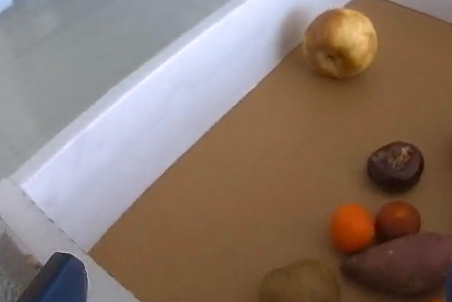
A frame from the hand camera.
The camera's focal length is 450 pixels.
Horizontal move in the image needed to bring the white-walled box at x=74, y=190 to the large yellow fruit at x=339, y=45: right.
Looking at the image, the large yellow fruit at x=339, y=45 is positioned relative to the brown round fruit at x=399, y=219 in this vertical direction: up.
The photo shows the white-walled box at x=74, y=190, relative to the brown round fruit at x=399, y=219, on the left.
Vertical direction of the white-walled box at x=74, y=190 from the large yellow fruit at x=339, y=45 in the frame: down
